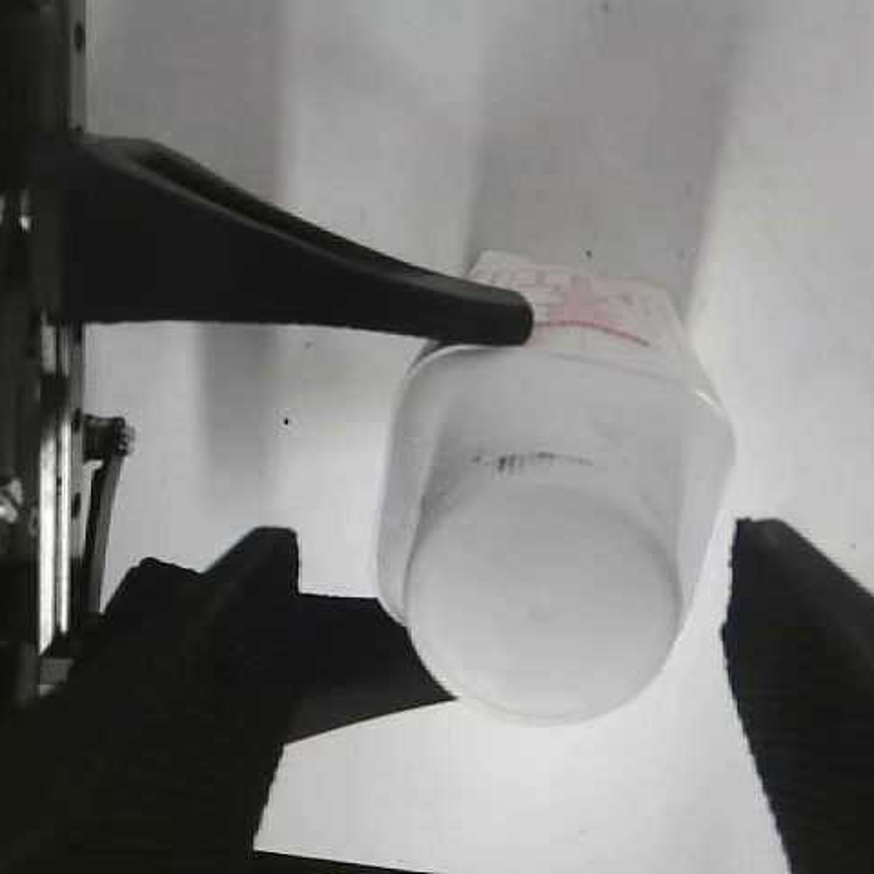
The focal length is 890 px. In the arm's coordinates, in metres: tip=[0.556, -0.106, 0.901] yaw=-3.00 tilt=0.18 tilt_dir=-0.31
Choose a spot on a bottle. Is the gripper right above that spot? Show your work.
Bottle: at (559, 465)
Spot straight below the gripper: (516, 589)
Offset right in the picture ≈ 0.005 m
Offset up in the picture ≈ 0.014 m
Picture right, in the arm's axes = (cos(yaw), sin(yaw)) = (cos(-3.00), sin(-3.00)) = (-0.990, -0.141)
Picture up, in the arm's axes = (-sin(yaw), cos(yaw)) = (0.141, -0.990)
Move = offset right × picture right + offset up × picture up = 0.005 × (-0.990, -0.141) + 0.014 × (0.141, -0.990) = (-0.003, -0.015) m
Target = tip + move = (0.556, -0.106) + (-0.003, -0.015) = (0.553, -0.121) m
Distance to move = √((-0.003)² + (-0.015)²) = 0.015 m
Lined up (within 0.02 m)? 0.015 < 0.02, so yes
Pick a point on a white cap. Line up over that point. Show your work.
White cap: at (543, 590)
Spot straight below the gripper: (516, 589)
Offset right in the picture ≈ 0.004 m
Offset up in the picture ≈ -0.001 m
Picture right, in the arm's axes = (cos(yaw), sin(yaw)) = (cos(-3.00), sin(-3.00)) = (-0.990, -0.141)
Picture up, in the arm's axes = (-sin(yaw), cos(yaw)) = (0.141, -0.990)
Move = offset right × picture right + offset up × picture up = 0.004 × (-0.990, -0.141) + (-0.001) × (0.141, -0.990) = (-0.004, 0.000) m
Target = tip + move = (0.556, -0.106) + (-0.004, 0.000) = (0.552, -0.106) m
Distance to move = √((-0.004)² + 0.000²) = 0.004 m
Already lined up (within 0.02 m)? 0.004 < 0.02, so yes
